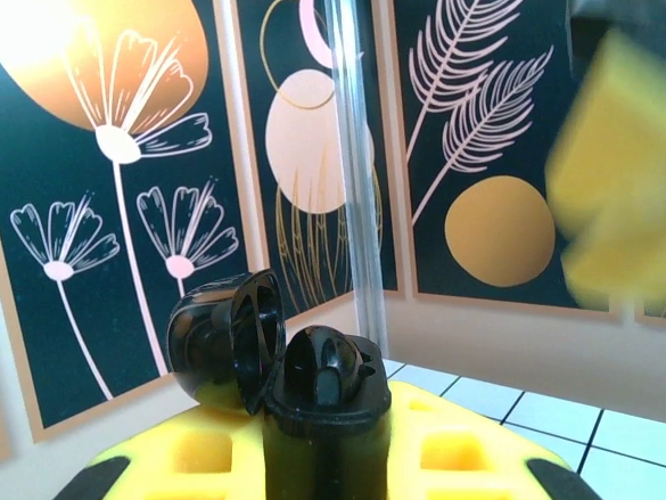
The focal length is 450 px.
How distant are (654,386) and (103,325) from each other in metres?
0.729

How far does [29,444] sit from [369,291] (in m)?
0.591

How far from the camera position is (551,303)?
0.699 metres

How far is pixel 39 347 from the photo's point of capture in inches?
18.43

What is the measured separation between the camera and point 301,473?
0.066m

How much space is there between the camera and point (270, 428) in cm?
6.8

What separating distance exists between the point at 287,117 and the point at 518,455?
28.55 inches

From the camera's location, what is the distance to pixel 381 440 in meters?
0.067

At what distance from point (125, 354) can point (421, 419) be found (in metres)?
0.547

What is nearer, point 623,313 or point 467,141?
point 623,313

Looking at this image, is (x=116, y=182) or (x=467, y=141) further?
(x=467, y=141)

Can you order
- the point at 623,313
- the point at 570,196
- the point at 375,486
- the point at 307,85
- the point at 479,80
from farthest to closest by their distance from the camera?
the point at 307,85 → the point at 479,80 → the point at 623,313 → the point at 570,196 → the point at 375,486

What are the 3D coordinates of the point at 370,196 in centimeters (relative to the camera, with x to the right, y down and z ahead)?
(7.1, -10.2, 86.1)

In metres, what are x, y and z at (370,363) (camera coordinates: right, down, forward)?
(0.007, 0.021, 0.084)

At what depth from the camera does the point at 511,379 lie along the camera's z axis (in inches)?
29.81

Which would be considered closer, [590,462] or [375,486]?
[375,486]

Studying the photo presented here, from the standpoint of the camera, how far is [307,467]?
66mm

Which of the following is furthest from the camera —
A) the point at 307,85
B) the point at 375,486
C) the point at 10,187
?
the point at 307,85

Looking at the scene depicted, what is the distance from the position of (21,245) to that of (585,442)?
67.3 centimetres

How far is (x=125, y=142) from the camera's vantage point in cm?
53.3

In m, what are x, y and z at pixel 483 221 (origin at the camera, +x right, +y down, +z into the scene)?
(0.245, -0.047, 0.741)

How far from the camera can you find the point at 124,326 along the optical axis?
1.770ft

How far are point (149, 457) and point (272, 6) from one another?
0.770 m
